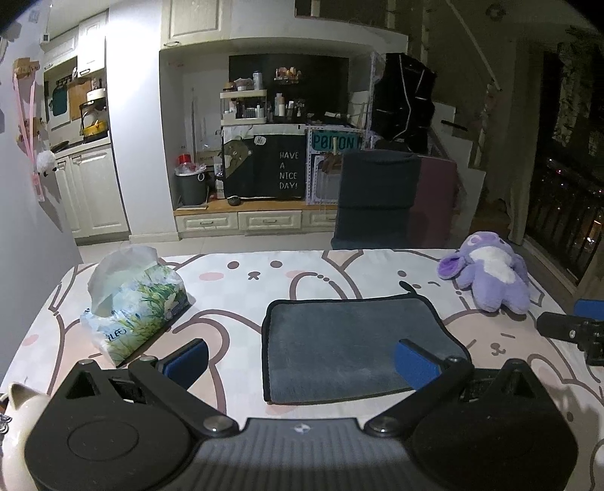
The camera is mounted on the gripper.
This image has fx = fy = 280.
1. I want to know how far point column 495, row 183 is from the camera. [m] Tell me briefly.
It's 2.39m away.
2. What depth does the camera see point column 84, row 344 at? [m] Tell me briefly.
Around 0.37m.
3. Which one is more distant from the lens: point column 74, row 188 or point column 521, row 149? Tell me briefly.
That's point column 521, row 149.
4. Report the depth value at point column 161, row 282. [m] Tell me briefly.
That's 0.41m.
